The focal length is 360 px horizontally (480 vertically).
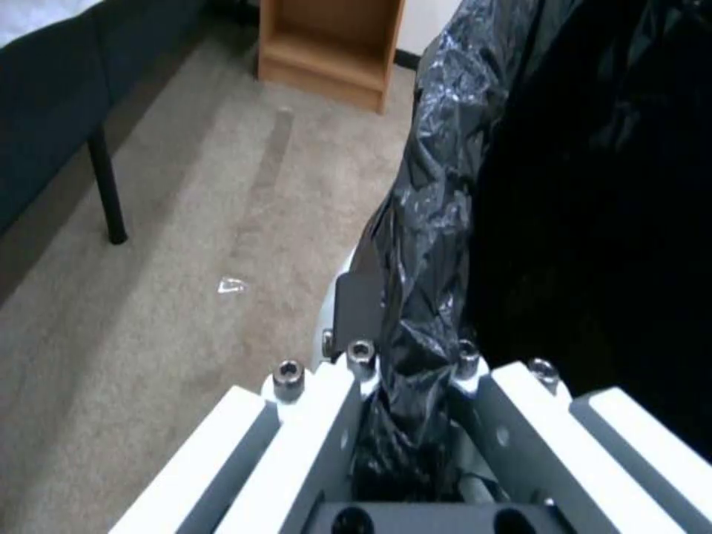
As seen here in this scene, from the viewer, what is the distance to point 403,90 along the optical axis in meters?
1.269

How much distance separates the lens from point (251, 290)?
0.634 metres

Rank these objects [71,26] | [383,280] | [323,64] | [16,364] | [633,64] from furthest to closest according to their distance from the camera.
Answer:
[323,64] > [16,364] > [71,26] > [633,64] > [383,280]

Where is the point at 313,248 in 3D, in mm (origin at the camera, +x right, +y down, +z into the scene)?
(-83, -23, 725)

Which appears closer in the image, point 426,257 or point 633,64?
point 426,257

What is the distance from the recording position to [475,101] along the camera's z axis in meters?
0.115

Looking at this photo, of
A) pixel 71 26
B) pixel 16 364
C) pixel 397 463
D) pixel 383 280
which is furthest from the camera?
pixel 16 364

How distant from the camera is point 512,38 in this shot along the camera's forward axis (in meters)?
0.131

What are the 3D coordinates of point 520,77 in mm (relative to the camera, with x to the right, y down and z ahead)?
(68, -57, 148)

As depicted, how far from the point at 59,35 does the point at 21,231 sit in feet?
1.150

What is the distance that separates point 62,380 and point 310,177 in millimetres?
549

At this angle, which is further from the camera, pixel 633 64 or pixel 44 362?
pixel 44 362

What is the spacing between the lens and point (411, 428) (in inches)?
3.41

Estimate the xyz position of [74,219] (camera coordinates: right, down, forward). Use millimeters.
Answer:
(-496, -59, 638)

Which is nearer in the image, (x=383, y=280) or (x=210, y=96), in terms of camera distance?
(x=383, y=280)

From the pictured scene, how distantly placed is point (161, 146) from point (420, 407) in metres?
0.880

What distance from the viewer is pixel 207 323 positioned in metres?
0.577

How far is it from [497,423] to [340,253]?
655 mm

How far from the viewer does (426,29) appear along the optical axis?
1.350 m

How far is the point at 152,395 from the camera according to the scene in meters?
0.492

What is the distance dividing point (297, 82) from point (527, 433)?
1.151 m

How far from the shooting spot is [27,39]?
13.40 inches

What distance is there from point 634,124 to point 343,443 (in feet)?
0.565
